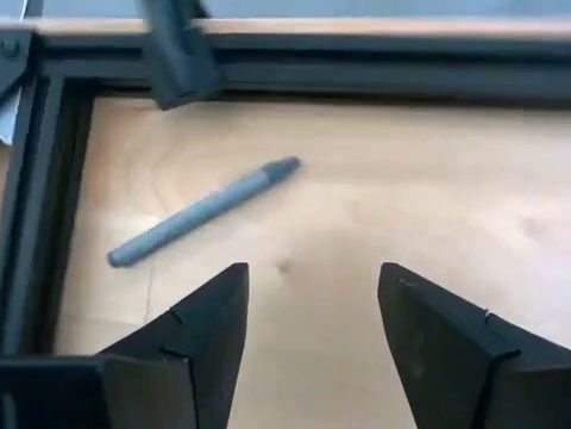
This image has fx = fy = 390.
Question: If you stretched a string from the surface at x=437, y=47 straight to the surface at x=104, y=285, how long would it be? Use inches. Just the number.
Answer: 6.3

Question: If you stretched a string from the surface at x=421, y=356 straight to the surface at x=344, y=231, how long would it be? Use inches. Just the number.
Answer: 3.0

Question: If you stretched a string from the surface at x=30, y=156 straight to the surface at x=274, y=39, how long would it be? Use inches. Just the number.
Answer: 4.3

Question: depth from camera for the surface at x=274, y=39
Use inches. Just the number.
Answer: 5.7

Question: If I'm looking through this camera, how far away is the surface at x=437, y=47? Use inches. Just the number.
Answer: 5.3

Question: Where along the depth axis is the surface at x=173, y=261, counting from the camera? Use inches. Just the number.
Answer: 6.3

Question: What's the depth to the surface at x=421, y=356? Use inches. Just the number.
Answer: 3.1

